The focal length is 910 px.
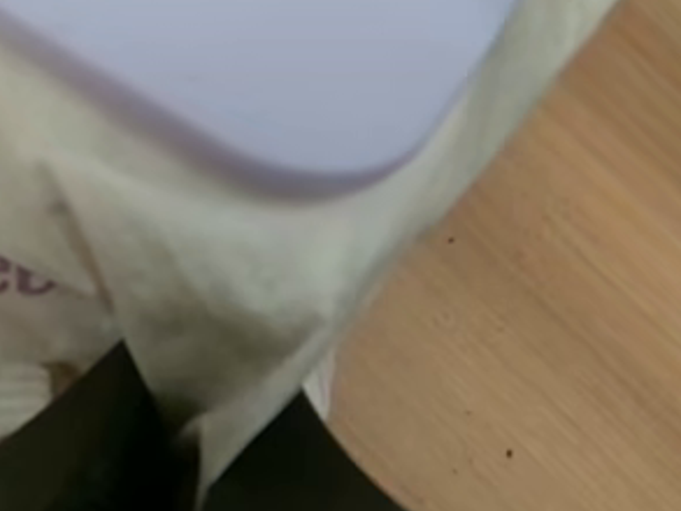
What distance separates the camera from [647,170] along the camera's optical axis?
0.751 ft

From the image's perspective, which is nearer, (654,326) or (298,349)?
(298,349)

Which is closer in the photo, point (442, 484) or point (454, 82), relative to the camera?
point (454, 82)

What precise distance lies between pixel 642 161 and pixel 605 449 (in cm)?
8.0

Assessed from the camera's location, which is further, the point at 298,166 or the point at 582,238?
the point at 582,238

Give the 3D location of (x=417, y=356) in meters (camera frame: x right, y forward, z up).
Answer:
(0.014, 0.171, -0.019)

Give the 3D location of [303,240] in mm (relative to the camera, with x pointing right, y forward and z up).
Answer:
(-4, 85, 2)

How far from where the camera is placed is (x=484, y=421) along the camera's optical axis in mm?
173

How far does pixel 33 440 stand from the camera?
8.9 centimetres

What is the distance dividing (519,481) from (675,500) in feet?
0.129

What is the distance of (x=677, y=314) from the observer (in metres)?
0.213

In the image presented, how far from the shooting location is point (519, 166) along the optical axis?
0.206 m

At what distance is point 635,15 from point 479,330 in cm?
12.6

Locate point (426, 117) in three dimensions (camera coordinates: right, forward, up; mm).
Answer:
(8, 84, 13)

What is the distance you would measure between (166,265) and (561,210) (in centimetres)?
14.0

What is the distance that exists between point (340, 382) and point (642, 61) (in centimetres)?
14.2

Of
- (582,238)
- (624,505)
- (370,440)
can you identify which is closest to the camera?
(370,440)

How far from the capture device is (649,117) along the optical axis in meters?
0.239

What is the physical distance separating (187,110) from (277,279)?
0.76 inches

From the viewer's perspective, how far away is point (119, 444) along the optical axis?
0.090 meters

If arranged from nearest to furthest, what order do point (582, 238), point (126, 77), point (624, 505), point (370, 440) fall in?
point (126, 77) → point (370, 440) → point (624, 505) → point (582, 238)

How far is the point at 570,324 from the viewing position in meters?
0.194

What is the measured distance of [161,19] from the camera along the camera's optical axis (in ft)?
0.252
